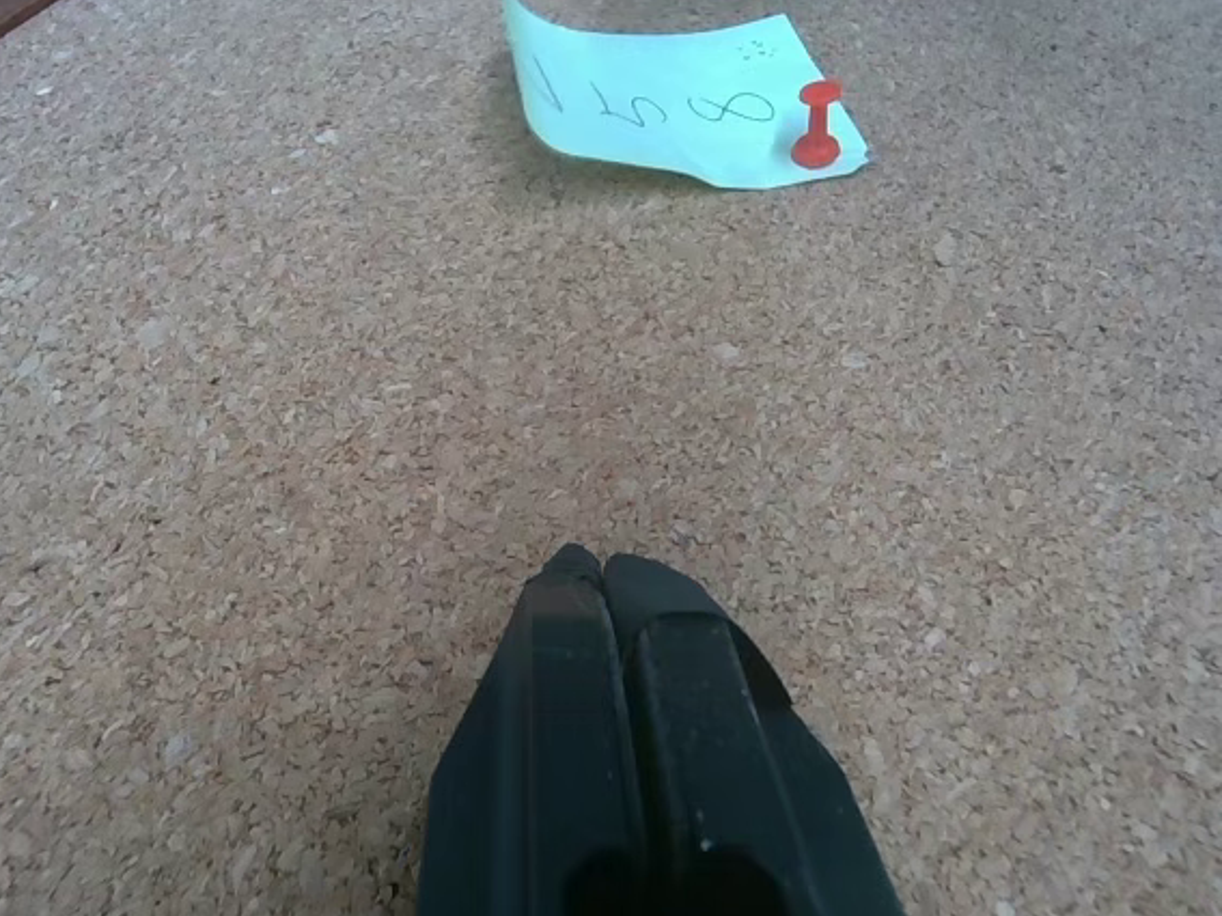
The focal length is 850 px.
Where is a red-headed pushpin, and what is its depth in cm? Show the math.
Pixel: (817, 123)
Opposite edges: (815, 167), (818, 81)
Size in the image = √((818 - 815)² + (167 - 81)²) = 86 px
True size ≈ 1.4 cm
Distance = focal length × true size / size in the image = 850 × 1.4 / 86 = 13.8 cm
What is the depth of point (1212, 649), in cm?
10.3
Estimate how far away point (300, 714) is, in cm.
9.7
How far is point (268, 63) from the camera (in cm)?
16.8
